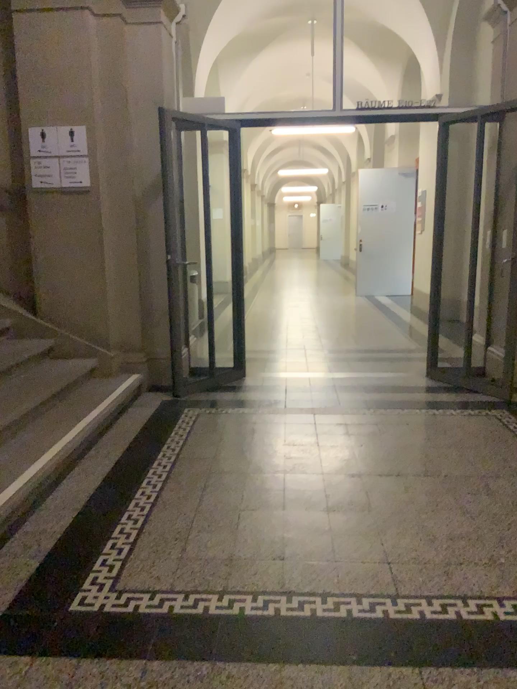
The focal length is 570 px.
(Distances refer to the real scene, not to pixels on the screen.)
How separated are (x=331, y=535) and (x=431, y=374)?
273 cm

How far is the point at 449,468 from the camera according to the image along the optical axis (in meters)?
3.04

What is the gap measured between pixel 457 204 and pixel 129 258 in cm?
260

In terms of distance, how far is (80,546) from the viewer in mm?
2318

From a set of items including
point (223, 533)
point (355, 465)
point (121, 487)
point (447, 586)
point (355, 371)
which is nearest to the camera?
point (447, 586)

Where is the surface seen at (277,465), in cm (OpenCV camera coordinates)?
(11, 70, 312)

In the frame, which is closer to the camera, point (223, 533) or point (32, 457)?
point (223, 533)

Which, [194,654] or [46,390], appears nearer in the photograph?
[194,654]

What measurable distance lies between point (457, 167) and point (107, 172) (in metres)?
2.68

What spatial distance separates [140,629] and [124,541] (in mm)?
563

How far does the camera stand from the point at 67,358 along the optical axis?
14.1 feet

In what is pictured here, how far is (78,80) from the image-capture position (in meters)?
4.09

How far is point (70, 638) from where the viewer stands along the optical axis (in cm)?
181

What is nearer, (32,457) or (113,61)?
(32,457)

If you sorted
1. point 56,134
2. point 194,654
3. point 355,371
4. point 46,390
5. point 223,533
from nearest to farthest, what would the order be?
point 194,654 → point 223,533 → point 46,390 → point 56,134 → point 355,371

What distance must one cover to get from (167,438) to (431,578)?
6.25 feet

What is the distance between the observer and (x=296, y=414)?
3.97 meters

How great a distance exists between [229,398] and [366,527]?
80.8 inches

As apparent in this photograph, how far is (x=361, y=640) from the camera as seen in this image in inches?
70.0

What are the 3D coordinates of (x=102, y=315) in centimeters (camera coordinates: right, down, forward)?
(-119, -17, 440)

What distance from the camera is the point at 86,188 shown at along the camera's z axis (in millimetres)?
4227

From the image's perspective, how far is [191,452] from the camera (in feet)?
10.9

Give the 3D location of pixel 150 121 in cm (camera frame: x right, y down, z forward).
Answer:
(-84, -171, 455)
